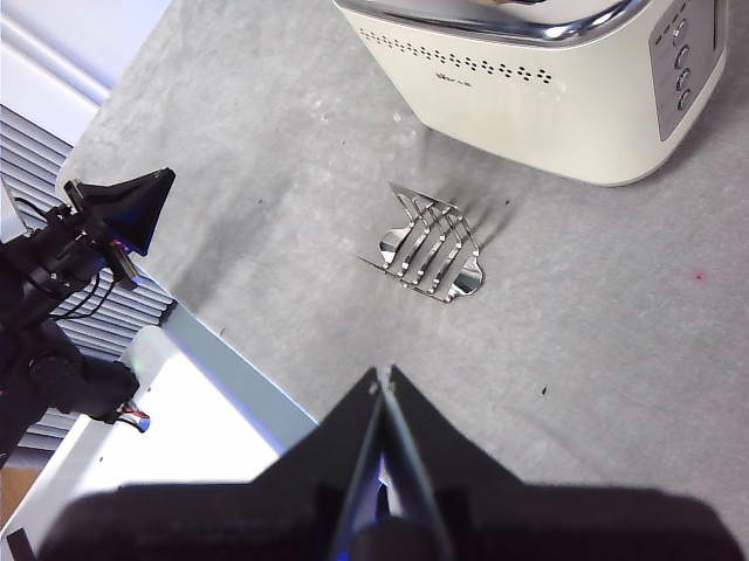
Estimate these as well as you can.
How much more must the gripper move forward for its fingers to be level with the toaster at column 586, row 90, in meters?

0.228

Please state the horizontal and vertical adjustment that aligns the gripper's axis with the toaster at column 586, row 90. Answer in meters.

0.120 right / 0.063 up

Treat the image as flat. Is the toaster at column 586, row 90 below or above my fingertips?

above

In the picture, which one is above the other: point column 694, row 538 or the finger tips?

the finger tips

